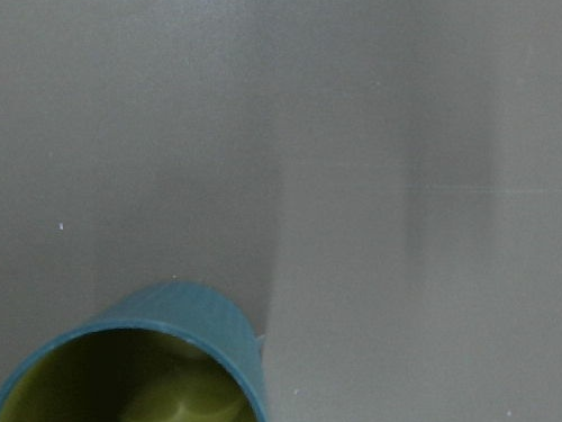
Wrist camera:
> Checking: how far is the point at (458, 105) from my camera right now in inches?
The depth is 9.7 in.
> camera to the point at (170, 165) distance pls
Give it in inches.
It's 9.4 in away.
> how far is it the point at (305, 295) to the cup near (127, 401)
Give it in inches. Don't guess: give "missing" if it isn't shown.
That's roughly 3.8 in.
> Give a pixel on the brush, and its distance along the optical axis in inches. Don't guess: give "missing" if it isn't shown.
missing
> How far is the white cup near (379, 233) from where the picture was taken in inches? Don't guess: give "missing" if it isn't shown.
missing
